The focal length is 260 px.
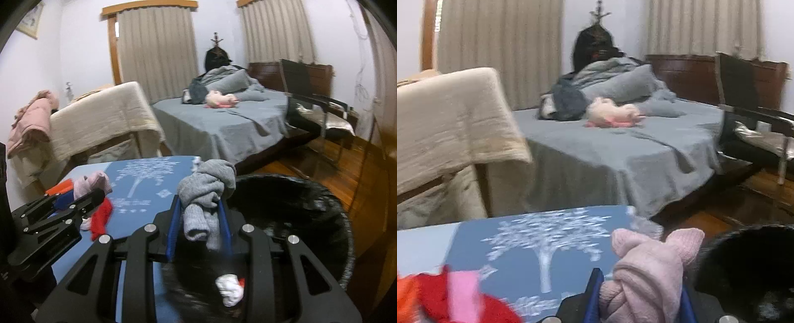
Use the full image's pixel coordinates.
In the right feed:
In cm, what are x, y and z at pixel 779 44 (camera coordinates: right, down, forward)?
(166.9, -125.2, 182.3)

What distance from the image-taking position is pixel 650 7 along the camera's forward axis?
9.143ft

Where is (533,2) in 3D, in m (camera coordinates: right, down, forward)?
(-0.764, -1.805, 2.415)

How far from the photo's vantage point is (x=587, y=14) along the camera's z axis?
2887 mm

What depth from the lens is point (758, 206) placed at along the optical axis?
1.336m

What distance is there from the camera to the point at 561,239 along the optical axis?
37.4 cm

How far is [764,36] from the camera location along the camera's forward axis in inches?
75.39

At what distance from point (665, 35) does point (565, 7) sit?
49.16 inches

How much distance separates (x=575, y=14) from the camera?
9.187 feet

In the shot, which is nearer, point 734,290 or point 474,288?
point 474,288

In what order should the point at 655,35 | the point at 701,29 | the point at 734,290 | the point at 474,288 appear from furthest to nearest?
the point at 655,35 → the point at 701,29 → the point at 734,290 → the point at 474,288

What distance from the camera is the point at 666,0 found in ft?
8.546

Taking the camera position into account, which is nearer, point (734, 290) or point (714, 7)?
point (734, 290)

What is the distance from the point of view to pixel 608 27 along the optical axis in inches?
123.04

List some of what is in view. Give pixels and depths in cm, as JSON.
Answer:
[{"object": "black bin", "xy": [785, 287], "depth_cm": 30.6}, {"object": "knotted pink sock", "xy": [645, 296], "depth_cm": 8.3}, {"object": "blue worktop", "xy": [539, 258], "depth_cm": 33.6}]

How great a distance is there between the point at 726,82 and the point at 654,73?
1.983m

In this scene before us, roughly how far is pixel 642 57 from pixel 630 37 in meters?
0.370

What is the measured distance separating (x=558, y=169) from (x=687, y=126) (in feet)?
2.479
